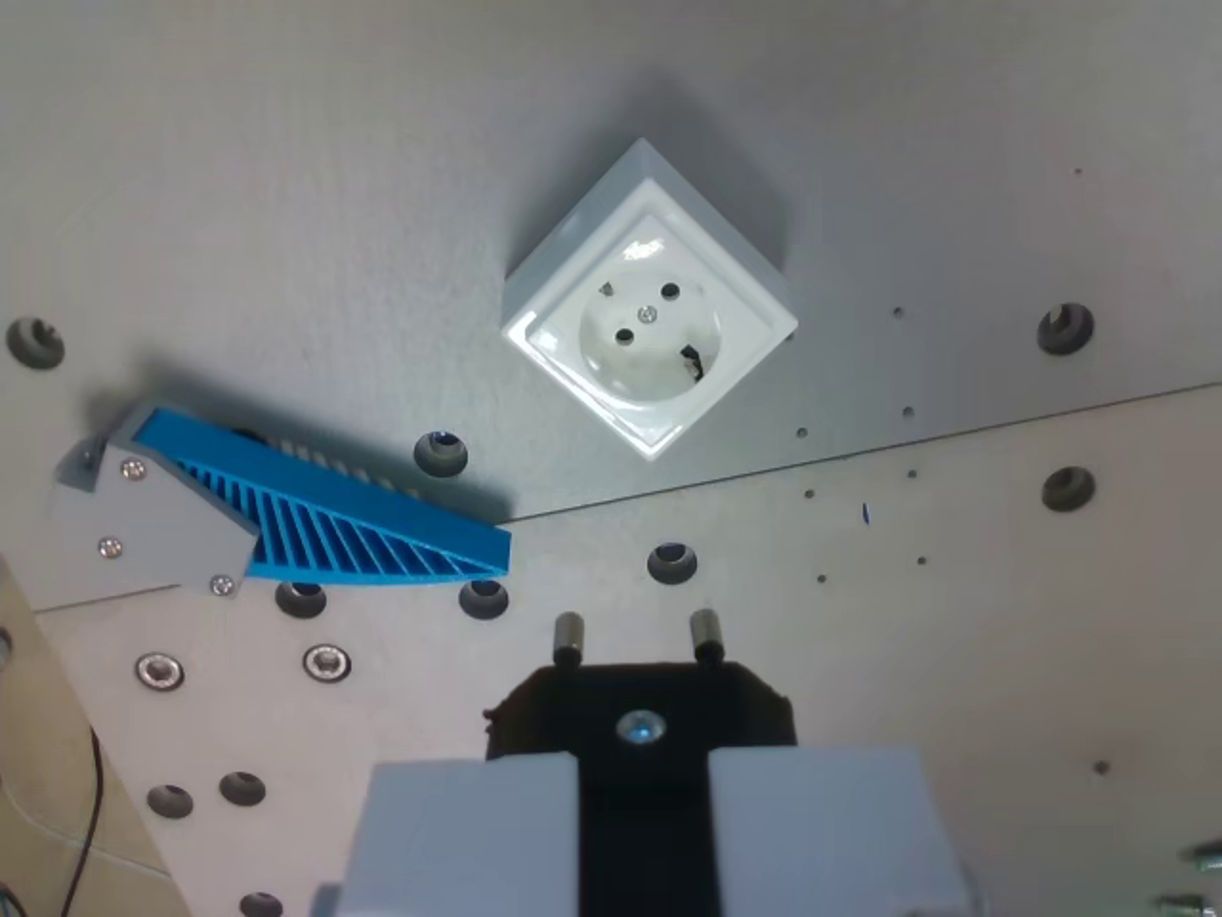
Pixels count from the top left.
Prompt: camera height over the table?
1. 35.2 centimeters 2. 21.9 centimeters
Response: 1. 35.2 centimeters

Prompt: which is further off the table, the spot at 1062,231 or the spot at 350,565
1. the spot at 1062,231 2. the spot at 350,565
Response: 2. the spot at 350,565

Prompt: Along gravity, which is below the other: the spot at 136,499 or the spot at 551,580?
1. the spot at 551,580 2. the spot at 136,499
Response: 1. the spot at 551,580

